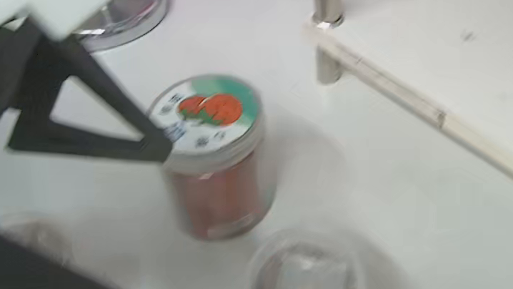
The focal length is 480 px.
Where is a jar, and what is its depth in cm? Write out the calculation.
Location: (208, 111)
Edges: (163, 168), (262, 145)
Size in pixels = √((262 - 163)² + (168 - 145)²) = 102 px
True size ≈ 6.7 cm
Depth = focal length × true size / size in pixels = 480 × 6.7 / 102 = 31.5 cm
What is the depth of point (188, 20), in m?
0.576
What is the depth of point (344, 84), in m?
0.471
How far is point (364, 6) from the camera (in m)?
0.450
